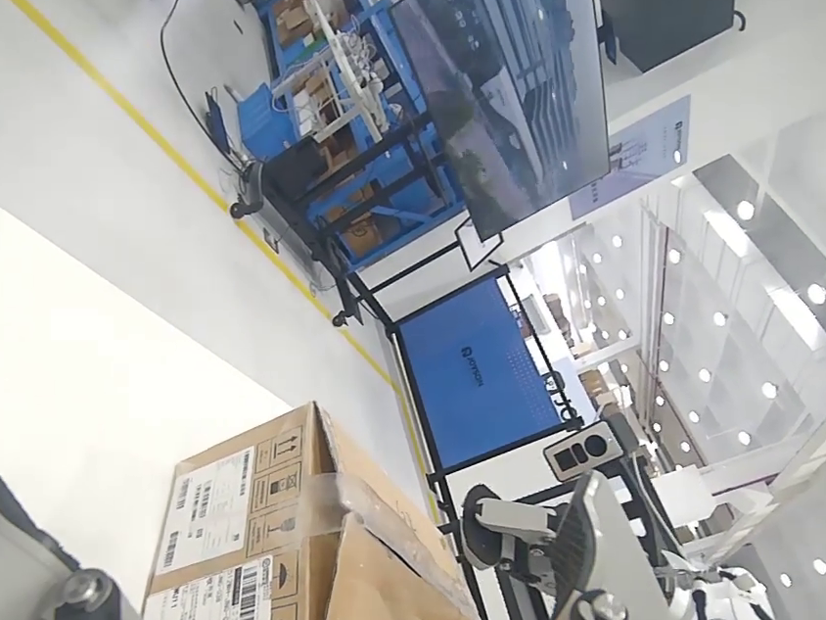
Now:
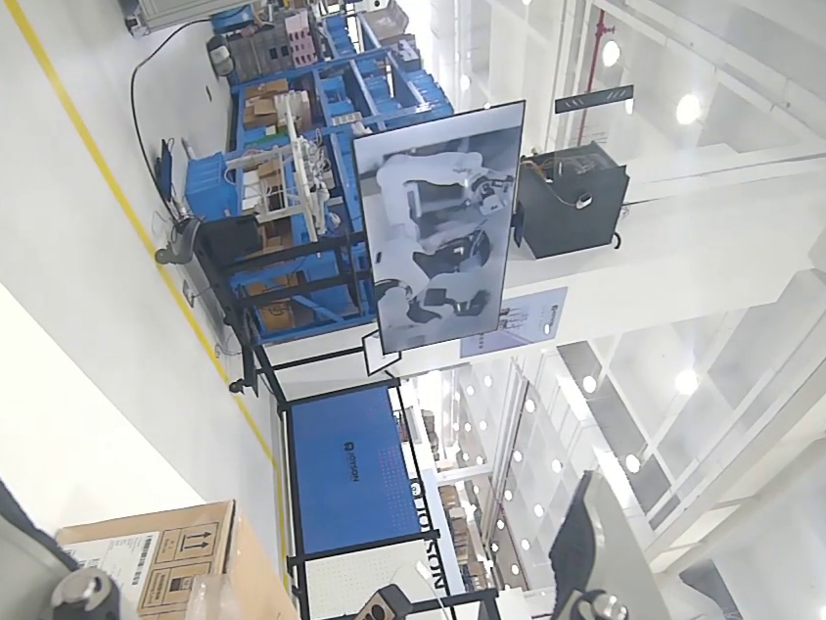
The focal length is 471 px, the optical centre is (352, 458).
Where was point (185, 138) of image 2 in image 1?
[227, 83]
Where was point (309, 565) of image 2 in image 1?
[450, 478]
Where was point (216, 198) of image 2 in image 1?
[273, 133]
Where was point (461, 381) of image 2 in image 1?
[584, 250]
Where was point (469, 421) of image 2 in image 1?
[602, 294]
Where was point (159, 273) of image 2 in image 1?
[238, 228]
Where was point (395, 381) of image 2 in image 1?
[503, 269]
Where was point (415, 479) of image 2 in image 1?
[548, 374]
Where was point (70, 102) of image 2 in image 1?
[113, 88]
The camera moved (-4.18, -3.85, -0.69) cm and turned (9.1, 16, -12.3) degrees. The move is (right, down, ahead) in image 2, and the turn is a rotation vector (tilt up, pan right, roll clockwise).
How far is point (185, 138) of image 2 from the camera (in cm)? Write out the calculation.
Same point in image 1: (227, 83)
Lens distortion: too large to triangulate
Depth by eye ≈ 311.4 cm
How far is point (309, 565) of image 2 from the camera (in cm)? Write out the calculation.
Same point in image 1: (450, 478)
Lens distortion: small
With the camera's turn undone = (450, 478) rotated by (-9.1, -16, 12.3) degrees = (304, 560)
Parallax in x = 304 − 309 = -5 px, too small to triangulate
Depth by eye ≈ 359.0 cm
